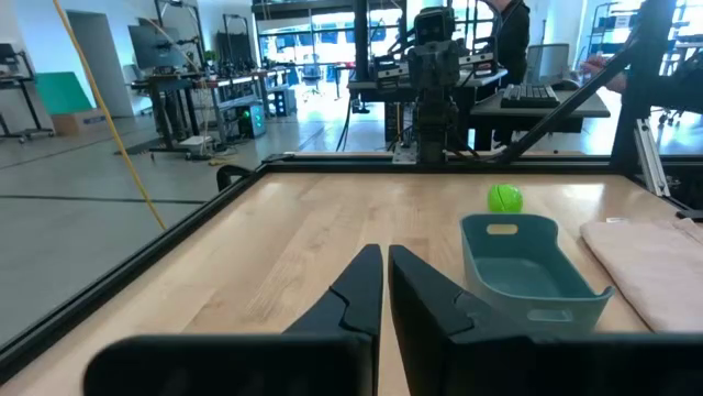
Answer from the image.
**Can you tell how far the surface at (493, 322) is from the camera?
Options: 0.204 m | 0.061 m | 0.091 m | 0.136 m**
0.061 m

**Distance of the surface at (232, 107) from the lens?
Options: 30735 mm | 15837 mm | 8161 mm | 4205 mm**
4205 mm

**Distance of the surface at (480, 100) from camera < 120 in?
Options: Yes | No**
Yes

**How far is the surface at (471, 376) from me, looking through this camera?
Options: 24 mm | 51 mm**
51 mm

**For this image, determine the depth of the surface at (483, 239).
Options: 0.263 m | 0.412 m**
0.412 m

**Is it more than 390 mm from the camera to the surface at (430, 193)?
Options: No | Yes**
Yes

